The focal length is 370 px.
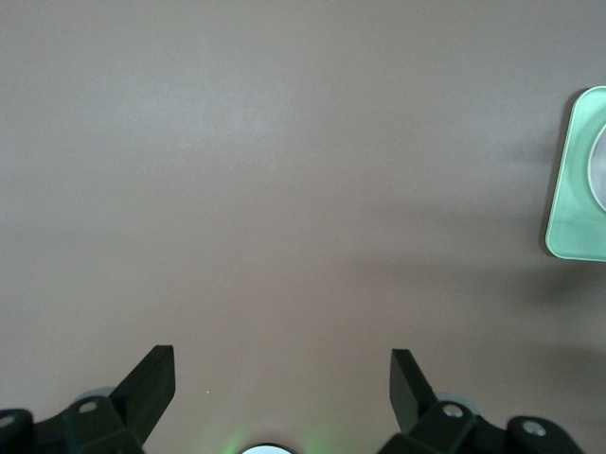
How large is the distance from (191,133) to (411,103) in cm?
35.2

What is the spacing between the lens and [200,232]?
62.4 cm

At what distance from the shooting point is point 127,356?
0.675 metres

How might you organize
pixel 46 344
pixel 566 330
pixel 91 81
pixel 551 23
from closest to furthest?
pixel 551 23, pixel 91 81, pixel 566 330, pixel 46 344

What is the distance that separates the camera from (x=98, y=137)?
602 mm

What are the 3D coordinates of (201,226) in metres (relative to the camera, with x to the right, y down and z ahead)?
(-0.177, -0.008, 0.622)

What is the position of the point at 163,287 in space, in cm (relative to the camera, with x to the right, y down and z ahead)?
(-25.2, 9.9, 64.6)

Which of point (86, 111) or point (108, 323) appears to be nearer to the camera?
point (86, 111)

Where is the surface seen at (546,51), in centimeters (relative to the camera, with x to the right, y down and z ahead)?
(36.0, -26.9, 54.4)

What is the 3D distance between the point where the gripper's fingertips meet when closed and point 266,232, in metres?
0.461

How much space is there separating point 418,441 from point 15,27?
2.562 ft

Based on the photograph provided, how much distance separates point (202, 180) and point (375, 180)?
28.4cm

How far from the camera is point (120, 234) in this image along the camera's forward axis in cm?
63.1

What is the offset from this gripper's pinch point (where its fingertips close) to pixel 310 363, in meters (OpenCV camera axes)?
(0.018, 0.176, 0.494)

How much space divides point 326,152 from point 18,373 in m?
0.710

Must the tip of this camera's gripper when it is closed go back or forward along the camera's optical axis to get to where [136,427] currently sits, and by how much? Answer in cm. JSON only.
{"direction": "back", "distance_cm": 4.5}

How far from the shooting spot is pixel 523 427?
9.9cm

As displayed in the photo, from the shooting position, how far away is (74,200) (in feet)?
2.049

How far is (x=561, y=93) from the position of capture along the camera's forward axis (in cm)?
55.4

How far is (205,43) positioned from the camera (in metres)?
0.566

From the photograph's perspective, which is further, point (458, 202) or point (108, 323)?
point (108, 323)

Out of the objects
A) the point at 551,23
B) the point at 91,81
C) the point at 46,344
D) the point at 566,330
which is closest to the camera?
the point at 551,23

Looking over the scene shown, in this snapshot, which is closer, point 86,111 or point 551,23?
point 551,23

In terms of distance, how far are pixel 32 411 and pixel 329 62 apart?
84.6 cm

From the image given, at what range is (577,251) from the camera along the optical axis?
23.32 inches

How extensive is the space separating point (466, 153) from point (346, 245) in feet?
0.789

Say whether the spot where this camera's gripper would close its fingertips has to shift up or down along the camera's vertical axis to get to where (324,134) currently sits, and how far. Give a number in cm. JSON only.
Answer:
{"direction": "up", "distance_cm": 21.5}
